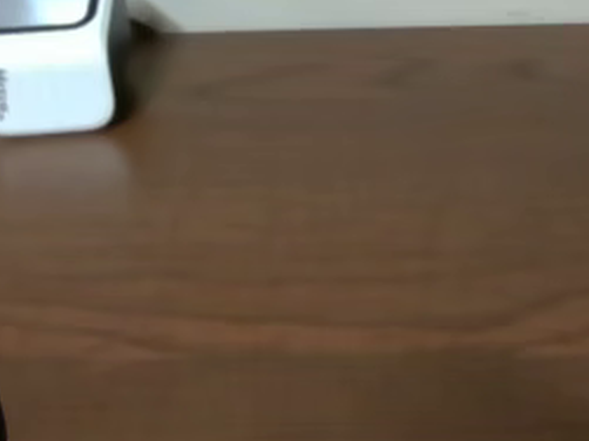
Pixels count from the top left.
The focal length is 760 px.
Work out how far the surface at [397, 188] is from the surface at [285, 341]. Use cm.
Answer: 12.2 centimeters
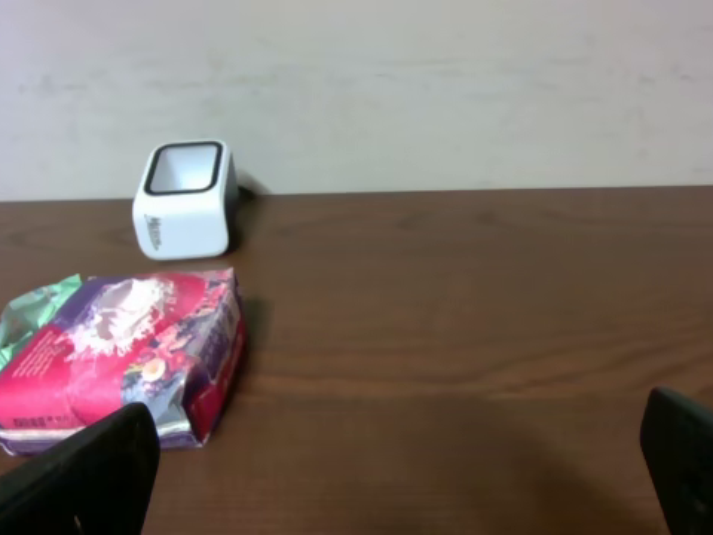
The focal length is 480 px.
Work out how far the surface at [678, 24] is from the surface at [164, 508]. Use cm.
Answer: 62.5 centimeters
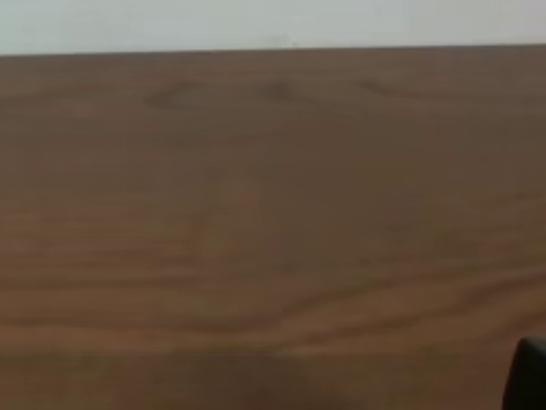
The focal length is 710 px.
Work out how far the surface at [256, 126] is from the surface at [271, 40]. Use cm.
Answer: 13.9 centimeters
